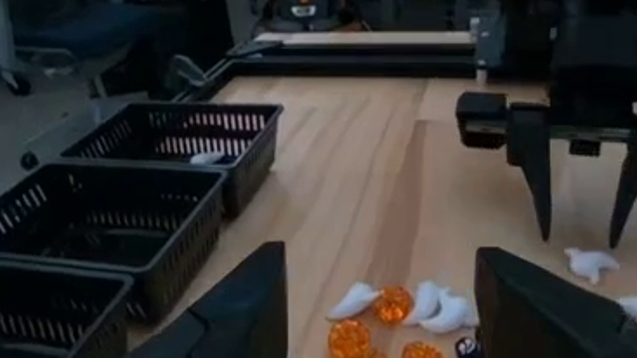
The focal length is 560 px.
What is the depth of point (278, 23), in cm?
246.2
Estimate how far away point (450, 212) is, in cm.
41.4
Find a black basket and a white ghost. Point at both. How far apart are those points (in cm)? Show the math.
Black basket: at (91, 216), depth ≈ 43.4 cm
White ghost: at (589, 261), depth ≈ 35.2 cm
Difference in the image plane ≈ 35.3 cm
Depth difference = 43.4 − 35.2 = 8.2 cm
Straight-line distance = √(difference in the image plane² + depth difference²) = √(35.3² + 8.2²) = 36.2 cm
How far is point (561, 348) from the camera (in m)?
0.08
